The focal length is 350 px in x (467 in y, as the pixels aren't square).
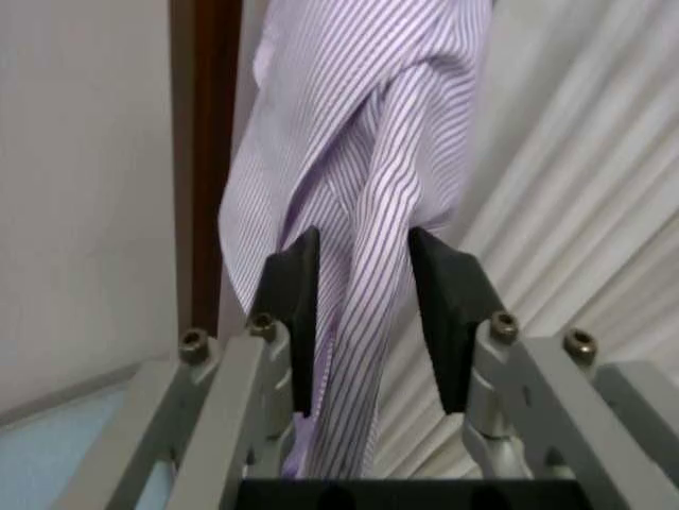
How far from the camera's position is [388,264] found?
11.5cm

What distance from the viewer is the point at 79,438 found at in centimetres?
50.9

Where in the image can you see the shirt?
(361, 158)

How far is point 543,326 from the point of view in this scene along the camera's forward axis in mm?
447

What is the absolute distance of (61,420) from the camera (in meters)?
0.509
